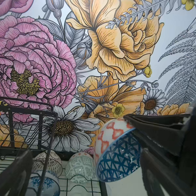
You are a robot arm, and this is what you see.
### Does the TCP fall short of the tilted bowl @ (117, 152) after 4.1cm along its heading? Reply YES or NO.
YES

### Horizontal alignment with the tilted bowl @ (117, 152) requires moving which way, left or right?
Right

